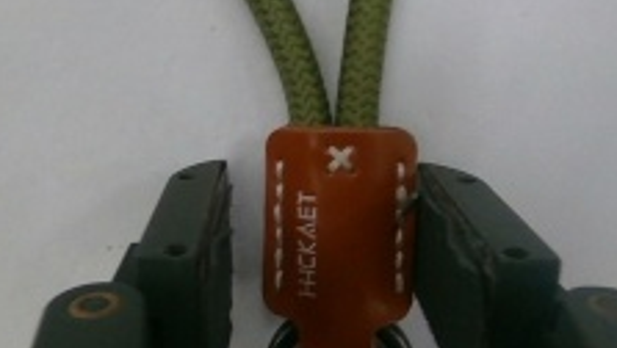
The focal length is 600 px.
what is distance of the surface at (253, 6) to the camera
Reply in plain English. The camera sees the surface at (253, 6) at a depth of 4.1 in.
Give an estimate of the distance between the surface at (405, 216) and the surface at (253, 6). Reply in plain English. Measured point to point, the surface at (405, 216) and the surface at (253, 6) are 1.7 in apart.
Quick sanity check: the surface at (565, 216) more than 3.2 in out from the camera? yes
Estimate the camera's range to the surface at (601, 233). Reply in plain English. In this image, the depth of the surface at (601, 233) is roughly 4.5 in.
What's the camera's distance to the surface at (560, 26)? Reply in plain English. The surface at (560, 26) is at a depth of 4.3 in.
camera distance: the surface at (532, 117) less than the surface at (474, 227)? no
